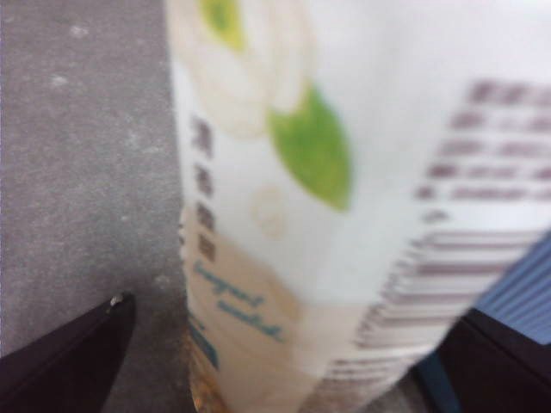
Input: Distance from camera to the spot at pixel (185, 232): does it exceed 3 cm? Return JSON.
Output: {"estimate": true}
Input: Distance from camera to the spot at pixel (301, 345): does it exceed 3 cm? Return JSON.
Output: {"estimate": true}
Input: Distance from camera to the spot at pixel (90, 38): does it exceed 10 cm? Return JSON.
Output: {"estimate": true}
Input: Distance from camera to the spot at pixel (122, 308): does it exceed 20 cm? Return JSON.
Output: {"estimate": false}
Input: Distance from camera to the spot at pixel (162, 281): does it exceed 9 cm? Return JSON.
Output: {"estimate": true}
